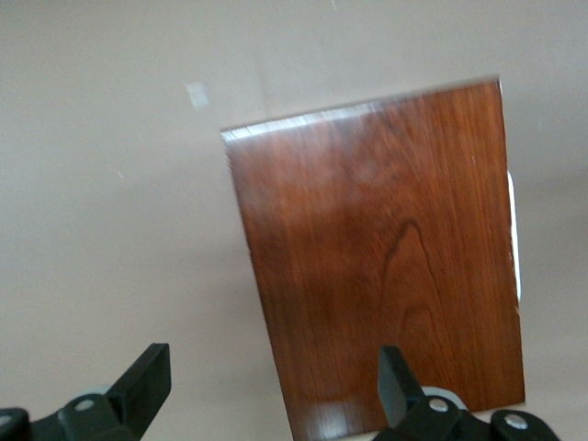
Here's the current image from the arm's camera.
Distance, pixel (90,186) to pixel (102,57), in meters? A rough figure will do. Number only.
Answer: 0.18
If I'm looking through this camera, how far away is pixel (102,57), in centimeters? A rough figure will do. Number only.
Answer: 50
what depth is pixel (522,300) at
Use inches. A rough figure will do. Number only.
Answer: 23
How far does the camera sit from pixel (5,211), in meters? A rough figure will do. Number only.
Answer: 0.54
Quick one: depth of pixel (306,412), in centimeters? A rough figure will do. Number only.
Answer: 38
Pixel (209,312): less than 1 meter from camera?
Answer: Yes.
